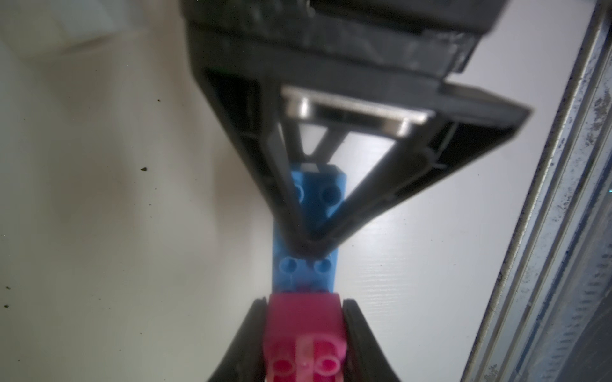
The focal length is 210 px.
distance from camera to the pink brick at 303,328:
8 centimeters
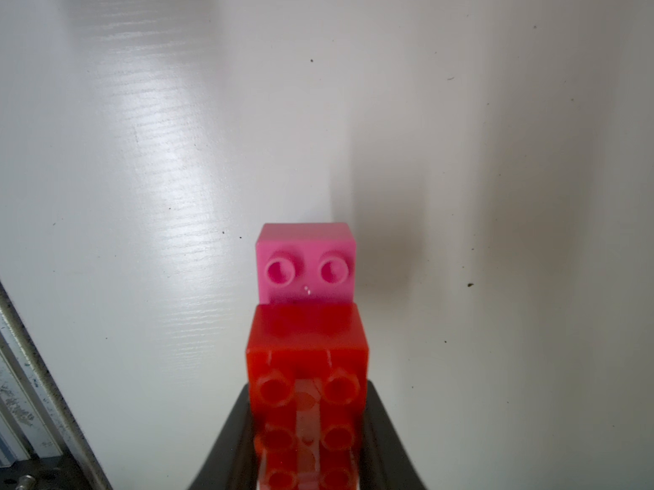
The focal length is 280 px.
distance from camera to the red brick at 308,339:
8 centimeters
